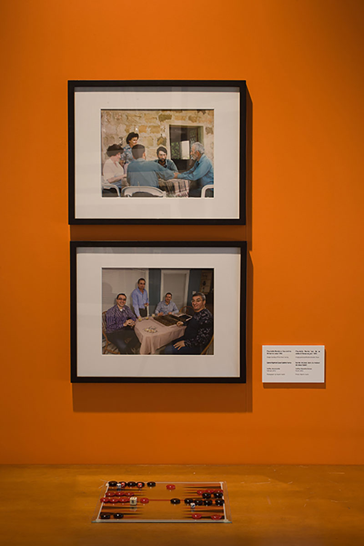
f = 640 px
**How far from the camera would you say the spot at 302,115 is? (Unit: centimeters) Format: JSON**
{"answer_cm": 203.7}

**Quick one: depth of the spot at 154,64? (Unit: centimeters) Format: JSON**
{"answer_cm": 203.2}

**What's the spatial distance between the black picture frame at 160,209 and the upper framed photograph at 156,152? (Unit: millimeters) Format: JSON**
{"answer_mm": 182}

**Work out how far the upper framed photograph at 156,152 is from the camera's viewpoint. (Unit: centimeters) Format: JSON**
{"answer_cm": 202.9}

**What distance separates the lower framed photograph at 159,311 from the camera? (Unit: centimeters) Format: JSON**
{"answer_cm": 204.5}

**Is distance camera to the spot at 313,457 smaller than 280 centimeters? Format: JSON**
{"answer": true}

